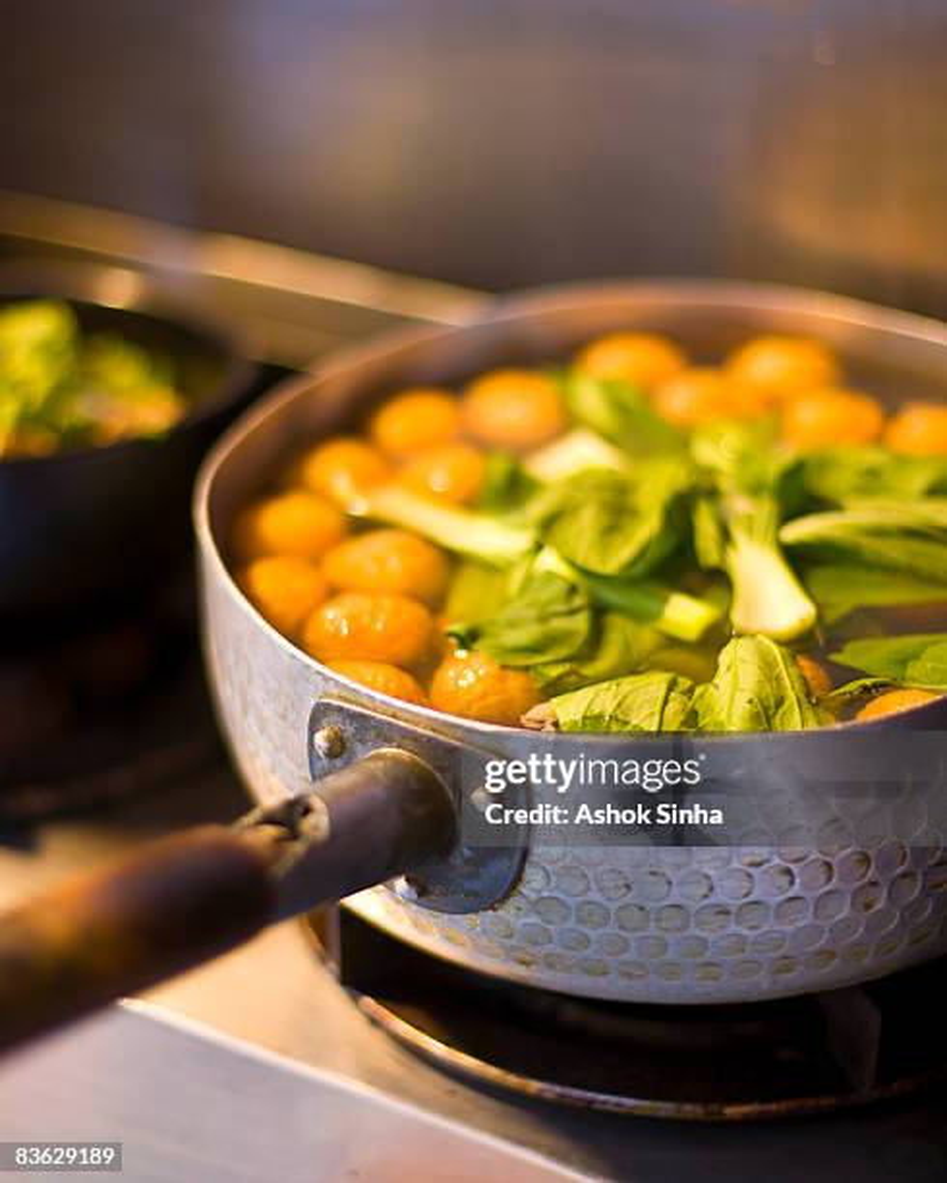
Pixel (522,488) to the green leafy vegetable near (750,532), how far, in centimetres? A rough figure will do. Just the number.
Answer: 8
how far pixel (520,555) from pixel (87,760)
Measure in centimetres. A rough figure will do. Just the number.
Answer: 16
Tell me how far into the scene the green leafy vegetable near (750,532) sits, measured from the camera. Measure in centimetres. A rough figure will do. Just the number.
Answer: 61
Compare pixel (783,35) with pixel (520,555): which one is closer to the camera?
Answer: pixel (520,555)
